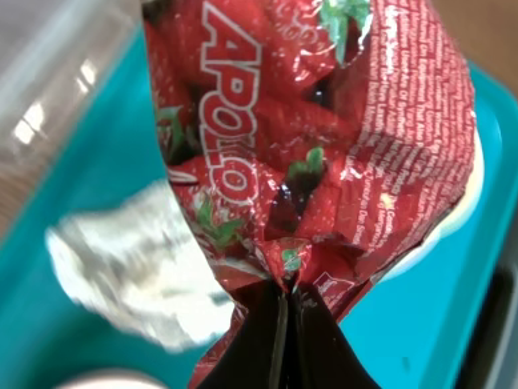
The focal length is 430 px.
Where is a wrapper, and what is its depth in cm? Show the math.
Location: (312, 89)
Endpoints: (161, 146), (473, 100)
Apparent size = sqrt((473 - 161)^2 + (146 - 100)^2) = 315 px
Physical size: about 7.0 cm
Depth = focal length * physical size / apparent size = 430 * 7.0 / 315 = 9.6 cm
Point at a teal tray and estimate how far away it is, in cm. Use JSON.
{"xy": [21, 340], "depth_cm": 23.8}
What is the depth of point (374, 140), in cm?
9.1
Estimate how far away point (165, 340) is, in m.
0.254
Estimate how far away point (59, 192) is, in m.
0.248
